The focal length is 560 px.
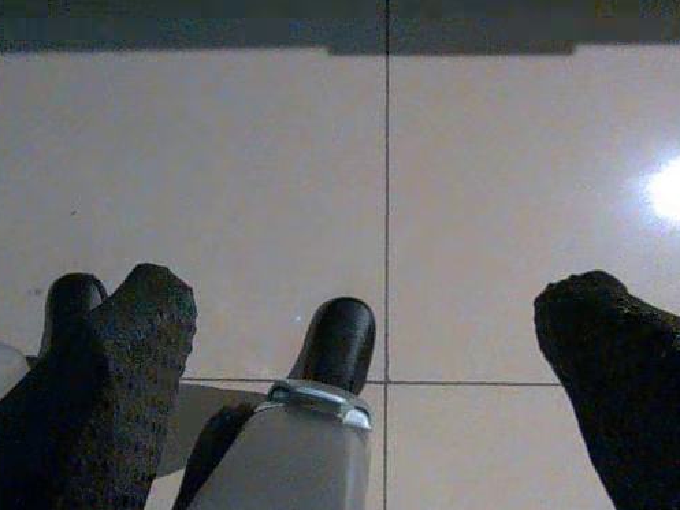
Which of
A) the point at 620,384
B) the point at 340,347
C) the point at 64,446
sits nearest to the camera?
the point at 64,446

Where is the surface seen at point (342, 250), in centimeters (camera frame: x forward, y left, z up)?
(61.5, -0.2, 0.5)

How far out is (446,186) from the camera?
0.613m

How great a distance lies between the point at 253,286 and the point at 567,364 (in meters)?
0.542

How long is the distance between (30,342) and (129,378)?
647mm

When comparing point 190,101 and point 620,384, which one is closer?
point 620,384

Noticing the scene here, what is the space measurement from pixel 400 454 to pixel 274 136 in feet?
1.261

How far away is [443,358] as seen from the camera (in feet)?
2.002

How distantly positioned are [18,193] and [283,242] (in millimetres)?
314

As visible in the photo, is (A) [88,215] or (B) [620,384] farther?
(A) [88,215]

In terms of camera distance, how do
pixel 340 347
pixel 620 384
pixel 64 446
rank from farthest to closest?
pixel 340 347 > pixel 620 384 > pixel 64 446

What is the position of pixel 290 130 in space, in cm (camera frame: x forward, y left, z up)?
(61.7, 5.7, 14.2)

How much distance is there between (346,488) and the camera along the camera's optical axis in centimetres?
20.7

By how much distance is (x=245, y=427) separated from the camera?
0.258 m

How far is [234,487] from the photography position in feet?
0.638

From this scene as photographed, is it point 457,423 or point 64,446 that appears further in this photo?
point 457,423

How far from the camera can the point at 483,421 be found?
0.607 meters

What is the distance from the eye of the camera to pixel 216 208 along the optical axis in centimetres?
61.9

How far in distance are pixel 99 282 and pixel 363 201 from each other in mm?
315

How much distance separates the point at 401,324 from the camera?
61.3 centimetres

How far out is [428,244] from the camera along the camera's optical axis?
61.2 centimetres

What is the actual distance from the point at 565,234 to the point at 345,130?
10.70 inches

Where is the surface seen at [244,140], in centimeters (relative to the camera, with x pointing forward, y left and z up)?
(61.8, 11.0, 13.1)
